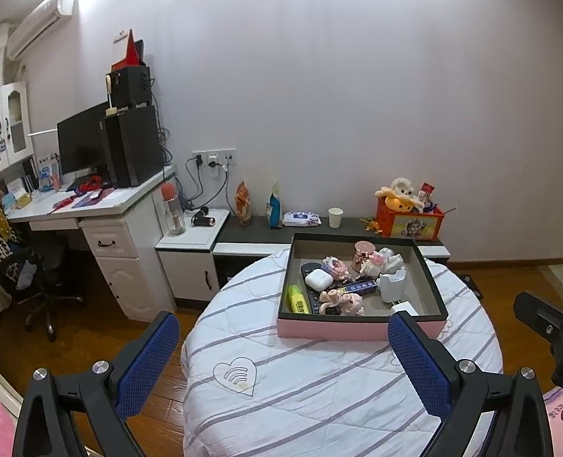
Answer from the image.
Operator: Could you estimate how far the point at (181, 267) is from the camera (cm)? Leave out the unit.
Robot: 118.3
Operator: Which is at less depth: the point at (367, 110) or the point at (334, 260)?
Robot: point at (334, 260)
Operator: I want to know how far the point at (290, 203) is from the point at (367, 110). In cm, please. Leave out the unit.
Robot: 66.1
